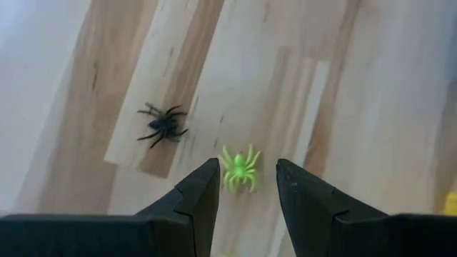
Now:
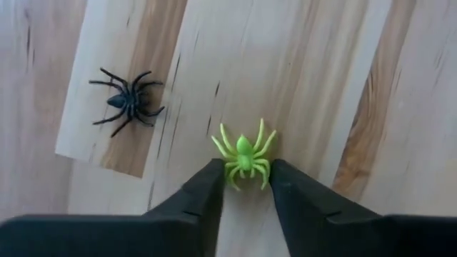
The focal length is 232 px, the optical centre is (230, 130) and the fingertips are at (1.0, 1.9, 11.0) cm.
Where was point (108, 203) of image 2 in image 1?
[140, 198]
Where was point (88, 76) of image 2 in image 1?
[136, 107]
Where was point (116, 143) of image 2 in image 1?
[151, 154]
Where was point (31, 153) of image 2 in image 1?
[86, 160]
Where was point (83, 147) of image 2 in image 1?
[125, 156]
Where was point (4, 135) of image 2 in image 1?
[69, 147]
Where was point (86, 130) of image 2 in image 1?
[129, 144]
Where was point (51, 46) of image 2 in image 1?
[111, 87]
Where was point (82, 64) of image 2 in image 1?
[132, 99]
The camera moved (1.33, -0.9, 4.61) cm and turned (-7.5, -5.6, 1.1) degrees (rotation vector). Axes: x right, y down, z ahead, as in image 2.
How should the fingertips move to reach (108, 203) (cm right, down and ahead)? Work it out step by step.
In image 1: (140, 198)
Lens distortion: small
With the camera's turn undone = (140, 198) rotated by (7.5, 5.6, -1.1) degrees = (168, 166)
Disparity in x = 168 - 108 = 60 px
Pixels from centre = 168 - 230 = -62 px
Depth = (focal length * move right - pixels from centre * move ahead) / disparity = (232 * 1.33 - (-62) * 4.61) / 60 = (308.56 - (-285.82)) / 60 = 594.38 / 60 = 9.9 cm
Right of the camera = (x - centre x) * depth / focal length = (108 - 230) * 9.9 / 232 = -5.2 cm
Down from the camera = (y - centre y) * depth / focal length = (203 - 130) * 9.9 / 232 = 3.1 cm
From the fingertips = (right, down, depth) - fingertips = (-5.2, 3.1, 9.9) - (1.0, 1.9, 11.0) = (-6.2, 1.2, -1.1) cm
If I closed now, would that point be between the fingertips? no
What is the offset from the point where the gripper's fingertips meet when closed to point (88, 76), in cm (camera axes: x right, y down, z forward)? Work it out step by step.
In image 1: (136, 107)
Lens distortion: small
With the camera's turn undone = (136, 107) rotated by (7.5, 5.6, -1.1) degrees = (159, 79)
Disparity in x = 159 - 88 = 71 px
Pixels from centre = 159 - 230 = -71 px
Depth = (focal length * move right - pixels from centre * move ahead) / disparity = (232 * 1.33 - (-71) * 4.61) / 71 = (308.56 - (-327.31)) / 71 = 635.87 / 71 = 9.0 cm
Right of the camera = (x - centre x) * depth / focal length = (88 - 230) * 9.0 / 232 = -5.5 cm
Down from the camera = (y - centre y) * depth / focal length = (76 - 130) * 9.0 / 232 = -2.1 cm
From the fingertips = (right, down, depth) - fingertips = (-5.5, -2.1, 9.0) - (1.0, 1.9, 11.0) = (-6.5, -4.0, -2.0) cm
If I closed now, would that point be between the fingertips? no
